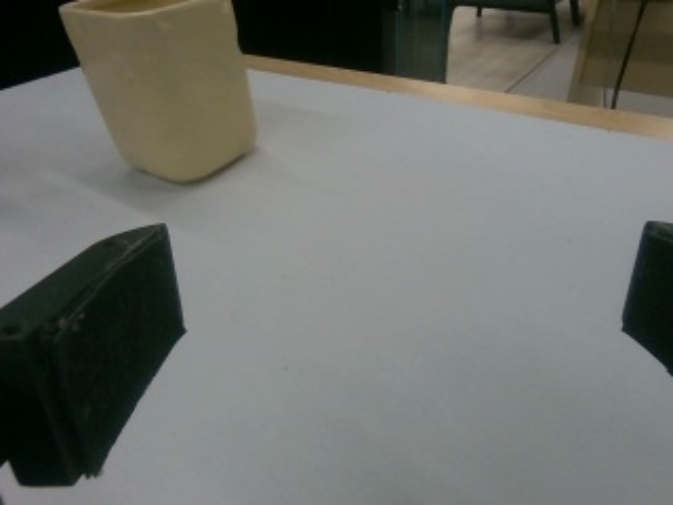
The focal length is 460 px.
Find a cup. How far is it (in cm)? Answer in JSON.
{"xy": [158, 51], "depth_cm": 26.3}
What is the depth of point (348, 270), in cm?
24.4
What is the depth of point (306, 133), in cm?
38.5
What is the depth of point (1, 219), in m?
0.301
